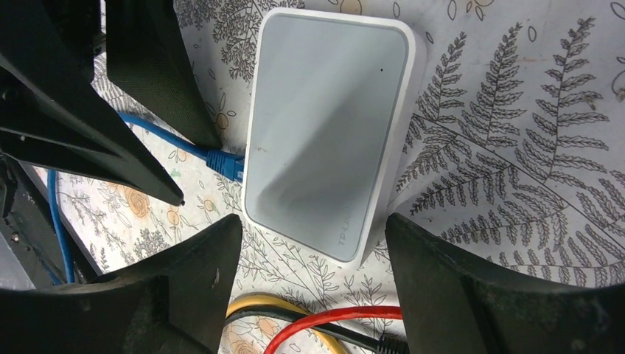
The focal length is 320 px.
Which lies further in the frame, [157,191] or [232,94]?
[232,94]

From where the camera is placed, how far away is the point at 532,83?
11.4 cm

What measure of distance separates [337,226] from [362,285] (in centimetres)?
4.8

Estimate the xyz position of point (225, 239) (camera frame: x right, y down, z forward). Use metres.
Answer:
(-0.035, 0.022, 0.122)

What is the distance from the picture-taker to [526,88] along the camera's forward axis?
0.115 meters

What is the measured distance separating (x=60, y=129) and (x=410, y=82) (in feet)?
0.466

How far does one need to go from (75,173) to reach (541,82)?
7.94 inches

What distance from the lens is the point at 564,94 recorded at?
0.111 metres

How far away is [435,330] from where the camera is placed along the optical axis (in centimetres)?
8.9

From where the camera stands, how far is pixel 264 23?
0.447 ft

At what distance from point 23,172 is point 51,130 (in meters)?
0.303

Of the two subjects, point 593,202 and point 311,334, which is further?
point 311,334

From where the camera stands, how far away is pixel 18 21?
0.094m

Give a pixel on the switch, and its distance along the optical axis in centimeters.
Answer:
(332,133), 13.2 centimeters

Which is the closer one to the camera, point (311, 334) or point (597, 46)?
point (597, 46)

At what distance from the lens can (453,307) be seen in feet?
0.254

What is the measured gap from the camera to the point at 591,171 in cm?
11.2

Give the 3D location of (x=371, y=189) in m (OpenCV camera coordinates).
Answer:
(0.023, 0.004, 0.129)
